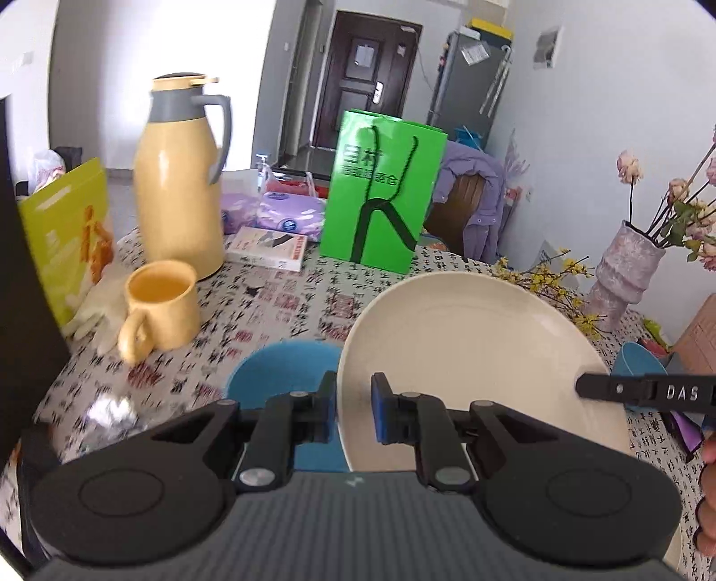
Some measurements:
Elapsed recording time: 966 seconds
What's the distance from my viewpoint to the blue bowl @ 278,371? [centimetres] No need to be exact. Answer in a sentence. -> It's 33 centimeters away.
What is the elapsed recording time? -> 966 seconds
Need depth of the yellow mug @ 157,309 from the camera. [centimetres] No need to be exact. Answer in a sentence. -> The camera is 33 centimeters from the yellow mug @ 157,309.
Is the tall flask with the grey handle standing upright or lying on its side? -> Standing upright
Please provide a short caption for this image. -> Gripper holding a plate over a cluttered table
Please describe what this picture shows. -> A black gripper holds a cream plate above a table with a patterned cloth, on which various household items are arranged, including a flask, a mug, bags and a vase of flowers.
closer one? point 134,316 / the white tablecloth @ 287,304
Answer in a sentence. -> Point 134,316 is closest.
